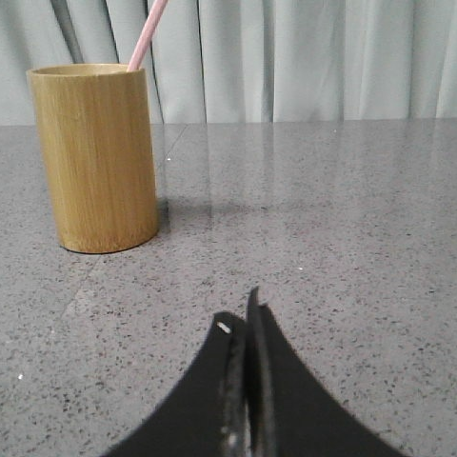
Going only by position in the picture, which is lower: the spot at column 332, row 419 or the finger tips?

the spot at column 332, row 419

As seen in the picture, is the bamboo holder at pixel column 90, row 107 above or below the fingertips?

above

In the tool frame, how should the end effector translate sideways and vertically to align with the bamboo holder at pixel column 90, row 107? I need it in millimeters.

left: 101 and up: 30

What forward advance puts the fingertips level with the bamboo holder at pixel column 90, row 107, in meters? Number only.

0.221

